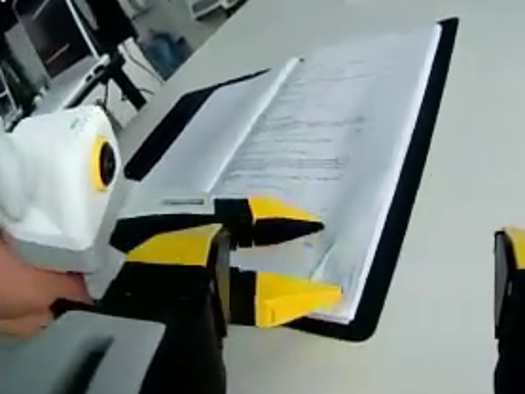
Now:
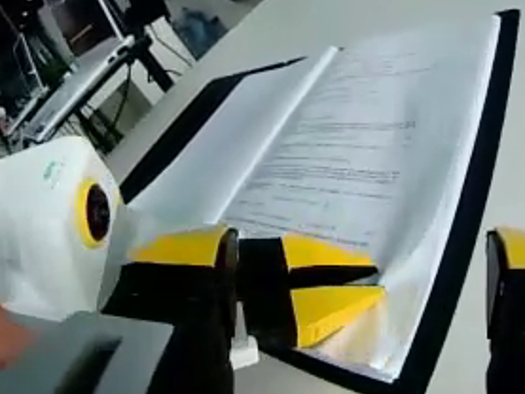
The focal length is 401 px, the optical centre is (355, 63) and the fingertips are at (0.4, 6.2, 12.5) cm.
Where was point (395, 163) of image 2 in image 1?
[346, 152]
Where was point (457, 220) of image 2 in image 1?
[396, 197]
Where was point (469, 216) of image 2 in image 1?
[405, 193]
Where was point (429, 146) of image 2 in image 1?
[375, 139]
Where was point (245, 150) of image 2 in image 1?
[217, 152]
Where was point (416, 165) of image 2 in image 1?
[363, 154]
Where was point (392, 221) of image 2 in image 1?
[342, 198]
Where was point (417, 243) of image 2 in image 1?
[364, 215]
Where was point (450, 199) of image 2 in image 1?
[390, 181]
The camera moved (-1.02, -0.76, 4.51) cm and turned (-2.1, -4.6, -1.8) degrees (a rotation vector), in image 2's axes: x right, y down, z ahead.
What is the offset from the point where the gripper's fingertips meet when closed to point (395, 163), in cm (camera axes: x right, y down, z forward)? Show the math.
Same point in image 1: (346, 152)
Lens distortion: small
With the camera's turn undone = (346, 152) rotated by (2.1, 4.6, 1.8) degrees = (376, 137)
Parallax in y = 137 - 163 = -26 px
Pixels from centre = 137 - 63 = 74 px
Depth = (focal length · move down - pixels from centre · move ahead) / parallax = (401 · (-0.76) - 74 · 4.51) / (-26) = (-304.76 - 333.74) / (-26) = -638.5 / (-26) = 24.6 cm
Right of the camera ≈ 2.5 cm
Down from the camera ≈ 6.4 cm
From the fingertips = (right, down, depth) - fingertips = (2.5, 6.4, 24.6) - (0.4, 6.2, 12.5) = (2.1, 0.2, 12.1) cm
Would closing now pinch that exact spot? no
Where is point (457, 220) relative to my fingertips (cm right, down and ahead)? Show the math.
Same point in image 1: (396, 197)
Lens distortion: too large to triangulate
Estimated depth ≈ 19.7 cm
Right of the camera ≈ 5.4 cm
Down from the camera ≈ 8.4 cm
From the fingertips = (right, down, depth) - fingertips = (5.4, 8.4, 19.7) - (0.4, 6.2, 12.5) = (5.0, 2.2, 7.2) cm
Would closing now pinch that exact spot? no
